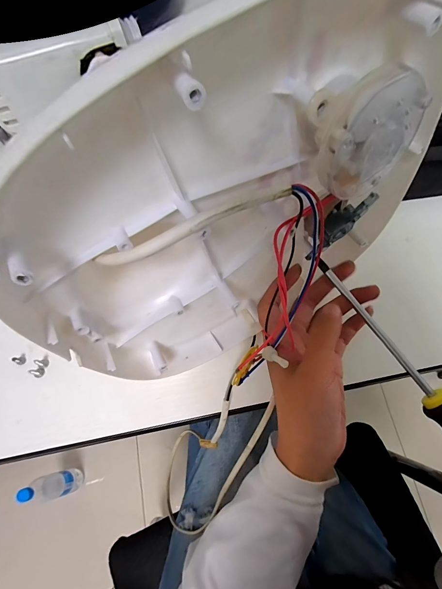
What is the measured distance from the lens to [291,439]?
0.18 m

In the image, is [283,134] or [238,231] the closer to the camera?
[283,134]

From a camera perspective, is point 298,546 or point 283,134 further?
point 298,546

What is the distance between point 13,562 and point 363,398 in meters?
1.60

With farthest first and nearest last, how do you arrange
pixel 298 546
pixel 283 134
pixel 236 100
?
pixel 298 546, pixel 283 134, pixel 236 100

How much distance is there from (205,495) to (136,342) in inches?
8.03

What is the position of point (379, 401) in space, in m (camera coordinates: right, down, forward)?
(0.515, 0.360, 0.903)

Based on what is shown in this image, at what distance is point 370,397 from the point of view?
92.4cm

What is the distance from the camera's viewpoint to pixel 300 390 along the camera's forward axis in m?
0.18

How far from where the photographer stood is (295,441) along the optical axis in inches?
6.97

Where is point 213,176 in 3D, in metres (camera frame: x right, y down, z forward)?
(-0.002, -0.054, 0.158)

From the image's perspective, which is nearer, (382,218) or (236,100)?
(236,100)

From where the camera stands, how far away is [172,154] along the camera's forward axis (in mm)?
140

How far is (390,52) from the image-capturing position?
6.06 inches

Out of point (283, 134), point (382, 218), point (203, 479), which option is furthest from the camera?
point (203, 479)

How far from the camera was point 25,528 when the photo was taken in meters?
1.29

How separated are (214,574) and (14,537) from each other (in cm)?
163.9

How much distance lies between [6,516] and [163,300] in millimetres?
1699

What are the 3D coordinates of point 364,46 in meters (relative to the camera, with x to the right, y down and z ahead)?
(0.064, -0.105, 0.147)

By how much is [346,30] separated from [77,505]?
2.01 m

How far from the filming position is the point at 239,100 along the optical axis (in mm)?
138

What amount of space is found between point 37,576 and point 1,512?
34.1 cm

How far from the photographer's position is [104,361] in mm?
191
